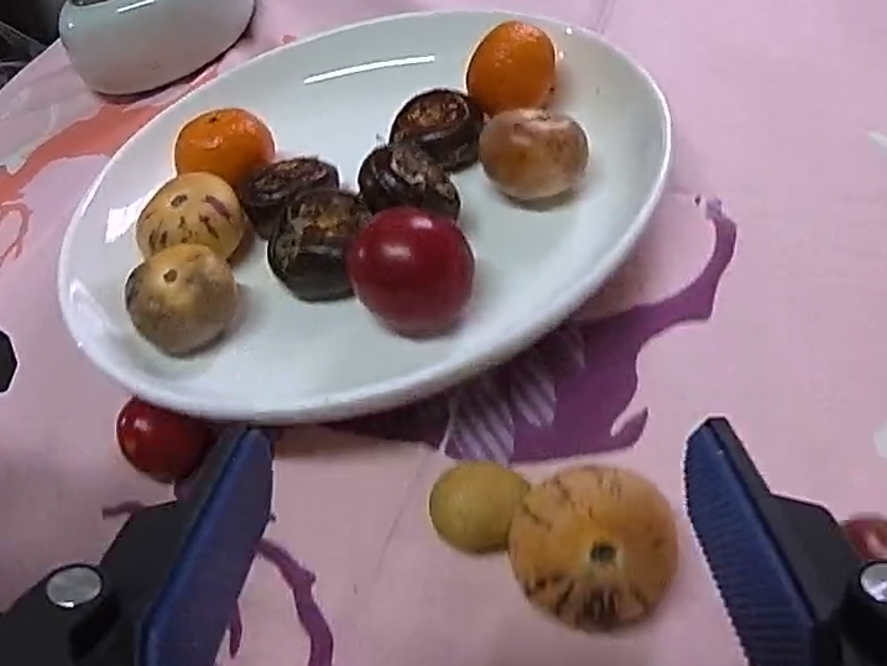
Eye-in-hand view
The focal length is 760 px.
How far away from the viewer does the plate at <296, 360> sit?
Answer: roughly 25.7 centimeters
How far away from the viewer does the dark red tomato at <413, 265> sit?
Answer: roughly 23.4 centimeters
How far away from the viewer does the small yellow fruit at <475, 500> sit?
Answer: roughly 19.0 centimeters
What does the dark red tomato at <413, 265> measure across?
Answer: roughly 4.0 centimeters
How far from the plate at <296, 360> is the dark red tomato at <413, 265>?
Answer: roughly 6.0 centimeters
